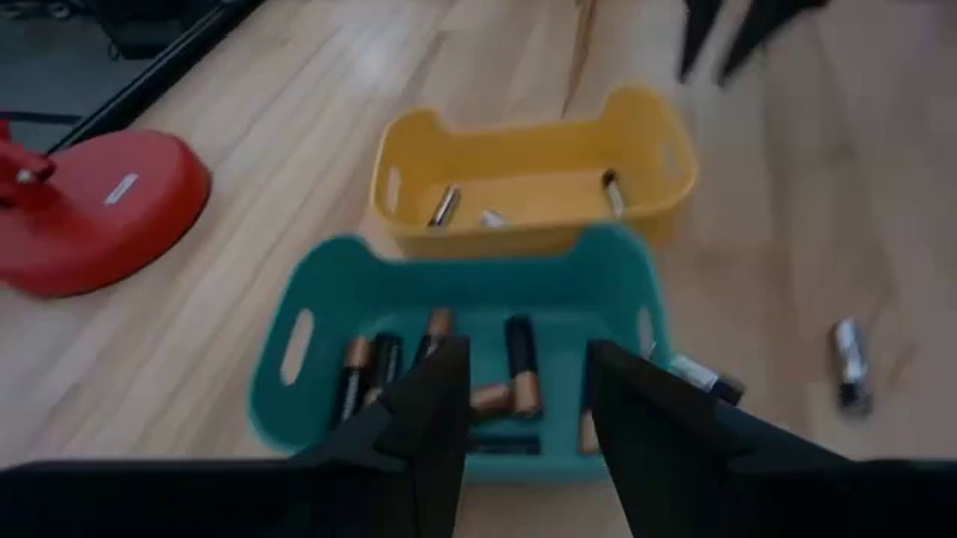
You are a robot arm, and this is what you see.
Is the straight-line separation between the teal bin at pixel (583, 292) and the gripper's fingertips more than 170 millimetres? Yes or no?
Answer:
no
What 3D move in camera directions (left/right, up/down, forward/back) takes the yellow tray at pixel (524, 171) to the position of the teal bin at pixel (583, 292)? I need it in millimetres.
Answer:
right 24 millimetres, down 73 millimetres, back 63 millimetres
